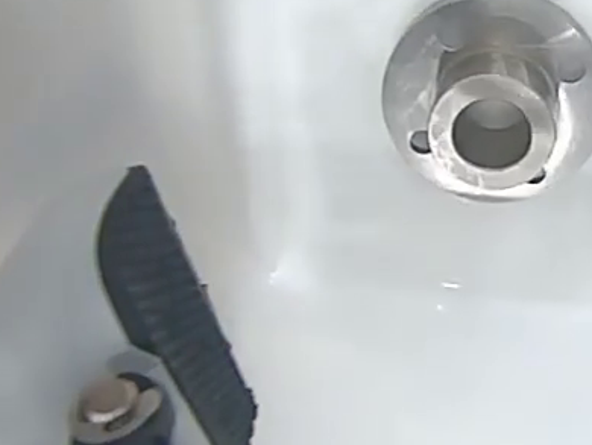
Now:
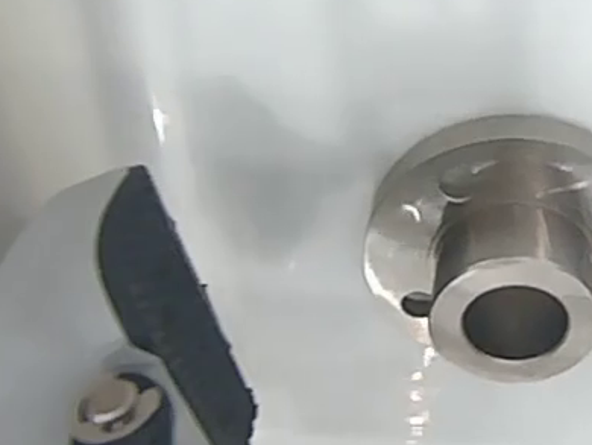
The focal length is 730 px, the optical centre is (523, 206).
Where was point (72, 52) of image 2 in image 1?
out of view
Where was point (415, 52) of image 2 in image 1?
out of view
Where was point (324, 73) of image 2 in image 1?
out of view
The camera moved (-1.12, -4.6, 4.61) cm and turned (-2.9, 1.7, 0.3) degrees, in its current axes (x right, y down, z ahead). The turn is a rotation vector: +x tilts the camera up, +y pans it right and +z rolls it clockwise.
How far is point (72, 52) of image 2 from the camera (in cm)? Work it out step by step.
In image 1: out of view, so can't triangulate
Depth by eye ≈ 11.5 cm
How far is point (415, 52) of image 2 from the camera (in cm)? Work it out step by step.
In image 1: out of view, so can't triangulate
Depth by eye ≈ 12.0 cm
